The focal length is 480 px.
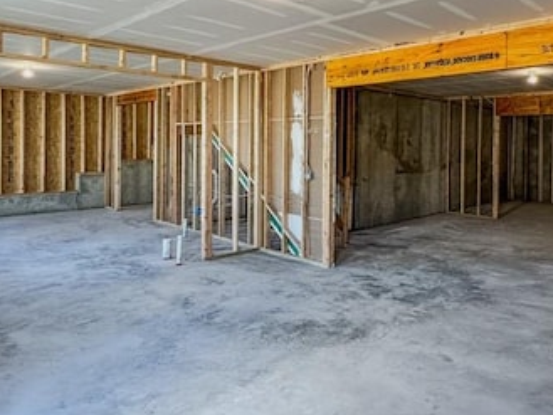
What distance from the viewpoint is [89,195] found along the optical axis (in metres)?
11.5

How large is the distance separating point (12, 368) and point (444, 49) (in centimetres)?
472

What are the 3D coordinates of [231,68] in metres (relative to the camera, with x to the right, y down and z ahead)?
(-0.66, -2.06, 6.82)

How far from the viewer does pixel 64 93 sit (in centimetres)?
1081

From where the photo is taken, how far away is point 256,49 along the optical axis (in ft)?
18.5

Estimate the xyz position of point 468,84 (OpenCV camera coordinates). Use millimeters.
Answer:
(3525, -2274, 8446)

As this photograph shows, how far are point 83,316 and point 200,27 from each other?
2954mm

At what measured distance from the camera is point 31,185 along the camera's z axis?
10724 millimetres

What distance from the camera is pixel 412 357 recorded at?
3.69 meters

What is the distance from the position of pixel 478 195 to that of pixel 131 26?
854cm

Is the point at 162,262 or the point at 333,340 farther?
the point at 162,262

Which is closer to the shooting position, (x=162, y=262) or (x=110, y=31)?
(x=110, y=31)

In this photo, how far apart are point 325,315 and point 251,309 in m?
0.71

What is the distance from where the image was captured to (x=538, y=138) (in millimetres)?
12758

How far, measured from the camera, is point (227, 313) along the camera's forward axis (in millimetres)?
4636

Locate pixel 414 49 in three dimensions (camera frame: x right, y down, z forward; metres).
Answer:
(1.54, -1.77, 5.10)

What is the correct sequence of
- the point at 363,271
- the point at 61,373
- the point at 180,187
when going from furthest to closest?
the point at 180,187 > the point at 363,271 > the point at 61,373

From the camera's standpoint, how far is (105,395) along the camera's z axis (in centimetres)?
318

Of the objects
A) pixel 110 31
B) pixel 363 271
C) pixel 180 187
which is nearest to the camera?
pixel 110 31

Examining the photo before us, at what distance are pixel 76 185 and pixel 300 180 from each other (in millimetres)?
6866

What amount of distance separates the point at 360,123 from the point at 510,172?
266 inches

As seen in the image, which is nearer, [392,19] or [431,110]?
[392,19]

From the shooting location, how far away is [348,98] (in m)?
7.91
